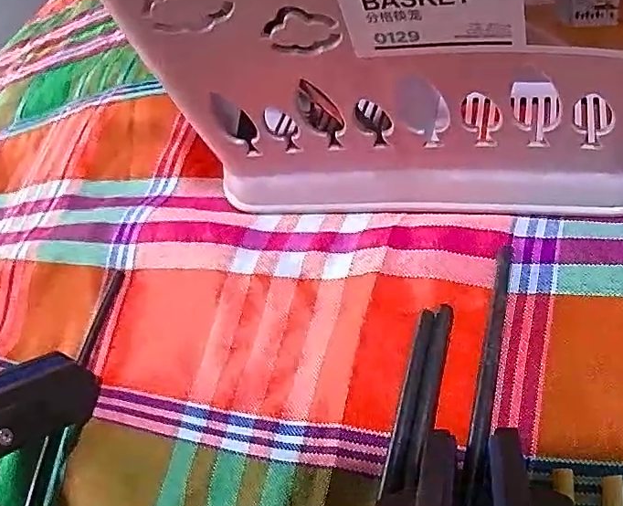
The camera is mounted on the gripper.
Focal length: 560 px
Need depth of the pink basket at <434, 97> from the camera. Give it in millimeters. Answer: Roughly 130 mm.
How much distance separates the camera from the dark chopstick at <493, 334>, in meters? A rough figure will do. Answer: Somewhere near 0.13 m.
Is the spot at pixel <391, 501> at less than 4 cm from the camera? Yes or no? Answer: no
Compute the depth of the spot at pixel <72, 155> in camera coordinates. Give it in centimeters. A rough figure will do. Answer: 25 cm or so.
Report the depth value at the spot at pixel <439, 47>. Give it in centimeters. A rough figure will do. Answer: 12 cm from the camera.
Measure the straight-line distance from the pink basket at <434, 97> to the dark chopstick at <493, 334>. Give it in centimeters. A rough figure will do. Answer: Around 6 cm, point to point.
